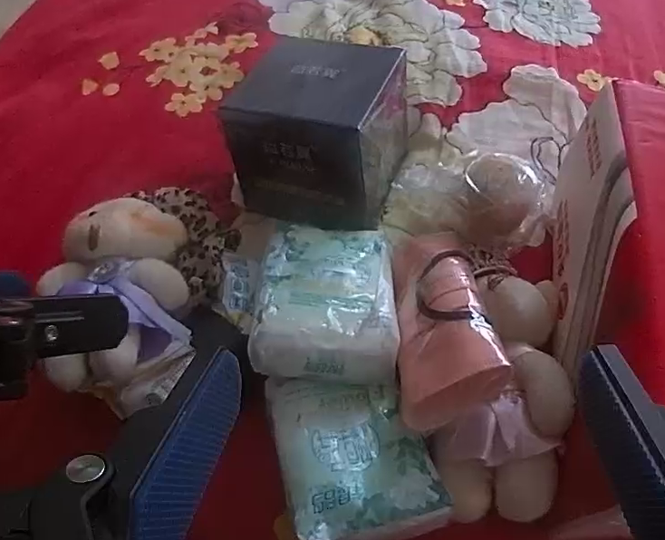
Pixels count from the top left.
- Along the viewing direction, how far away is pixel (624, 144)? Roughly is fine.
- Estimated at 19 cm.
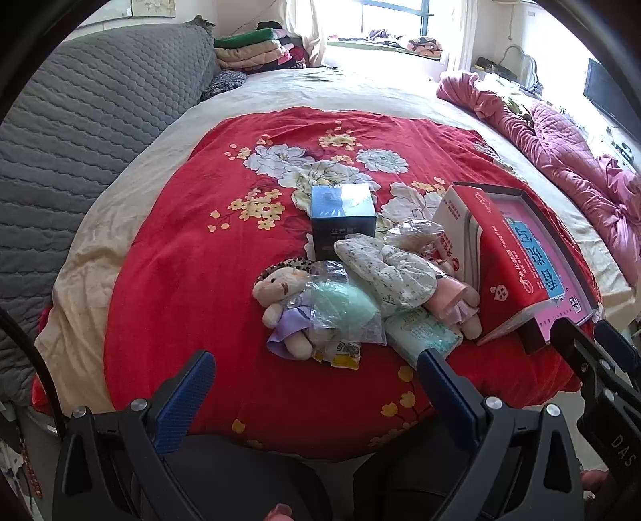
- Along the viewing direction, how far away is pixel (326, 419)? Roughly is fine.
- Estimated at 21 cm.
